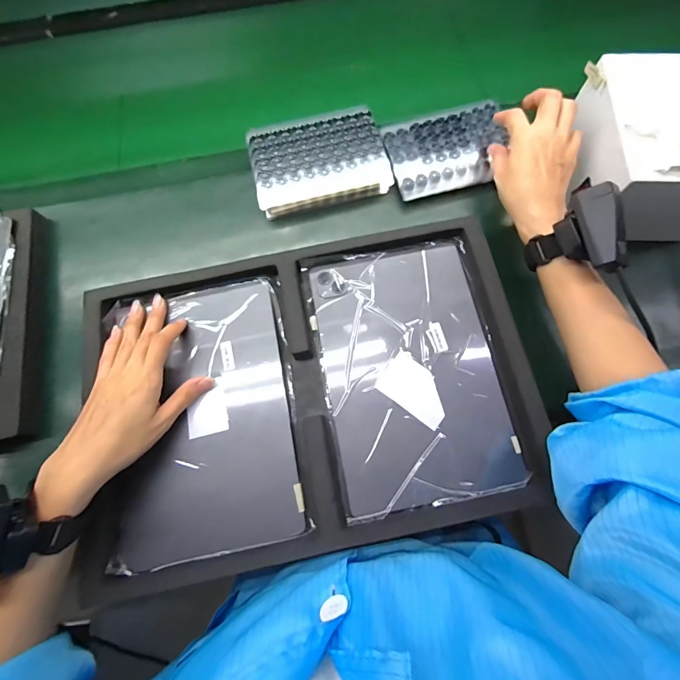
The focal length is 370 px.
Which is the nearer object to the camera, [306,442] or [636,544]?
[636,544]

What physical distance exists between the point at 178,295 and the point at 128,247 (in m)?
0.125

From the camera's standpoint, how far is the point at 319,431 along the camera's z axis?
13.71 inches

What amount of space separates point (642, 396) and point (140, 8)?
2.751 ft

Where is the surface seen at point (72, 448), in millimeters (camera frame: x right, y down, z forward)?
(-215, 87, 307)

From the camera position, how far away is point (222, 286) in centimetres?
40.7

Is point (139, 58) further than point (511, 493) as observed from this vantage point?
Yes

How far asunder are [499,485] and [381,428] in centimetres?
11.8

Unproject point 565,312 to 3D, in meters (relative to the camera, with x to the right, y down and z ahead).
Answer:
(0.204, -0.025, 0.322)

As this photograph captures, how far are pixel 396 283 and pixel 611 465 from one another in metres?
0.241

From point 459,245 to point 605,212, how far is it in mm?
142

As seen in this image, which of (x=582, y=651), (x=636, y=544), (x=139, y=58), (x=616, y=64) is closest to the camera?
(x=582, y=651)

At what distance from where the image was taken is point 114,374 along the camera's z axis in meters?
0.347

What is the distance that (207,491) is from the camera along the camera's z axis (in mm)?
376

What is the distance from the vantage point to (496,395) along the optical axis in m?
0.361

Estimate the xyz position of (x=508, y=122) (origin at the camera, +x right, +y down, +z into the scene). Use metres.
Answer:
(0.177, -0.229, 0.369)

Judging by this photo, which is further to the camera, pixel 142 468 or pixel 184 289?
pixel 184 289

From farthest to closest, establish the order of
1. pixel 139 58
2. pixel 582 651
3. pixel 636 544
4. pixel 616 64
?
pixel 139 58 > pixel 616 64 > pixel 636 544 > pixel 582 651

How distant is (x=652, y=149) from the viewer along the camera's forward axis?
12.42 inches

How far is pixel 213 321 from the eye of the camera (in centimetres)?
39.7

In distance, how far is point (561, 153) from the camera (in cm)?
34.2

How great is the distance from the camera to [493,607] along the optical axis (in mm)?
223

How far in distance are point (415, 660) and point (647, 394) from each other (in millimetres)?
233
